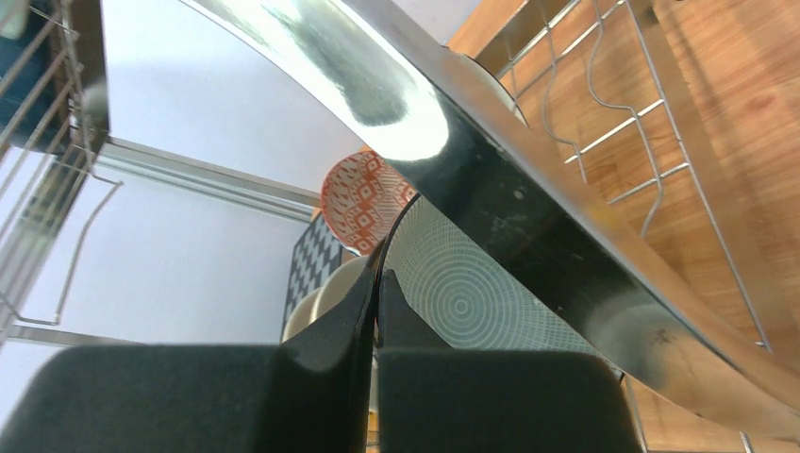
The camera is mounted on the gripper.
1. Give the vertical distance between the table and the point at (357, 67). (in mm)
217
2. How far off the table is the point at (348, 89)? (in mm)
216
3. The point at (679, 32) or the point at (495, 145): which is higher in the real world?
point at (495, 145)
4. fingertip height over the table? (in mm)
169
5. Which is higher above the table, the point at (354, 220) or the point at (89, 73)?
point at (89, 73)
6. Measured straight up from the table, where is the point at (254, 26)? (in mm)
233
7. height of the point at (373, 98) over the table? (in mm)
213
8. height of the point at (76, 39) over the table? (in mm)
342
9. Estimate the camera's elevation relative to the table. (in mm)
231
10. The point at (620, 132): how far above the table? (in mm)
0
